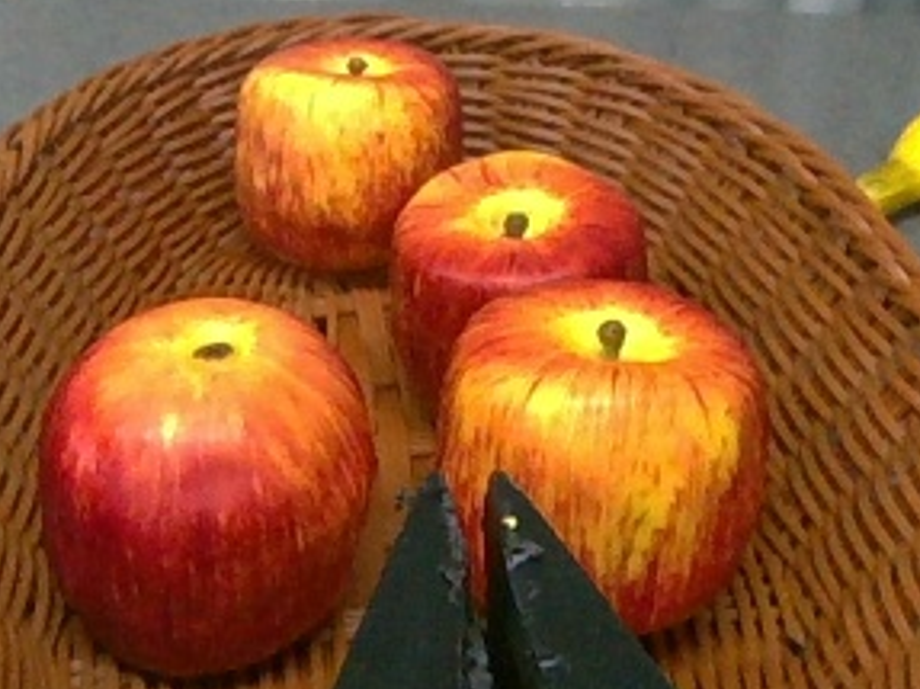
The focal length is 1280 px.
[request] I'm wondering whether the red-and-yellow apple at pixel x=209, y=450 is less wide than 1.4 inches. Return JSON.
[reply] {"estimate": false}
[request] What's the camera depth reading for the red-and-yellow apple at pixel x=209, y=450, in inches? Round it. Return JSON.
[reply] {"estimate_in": 9}
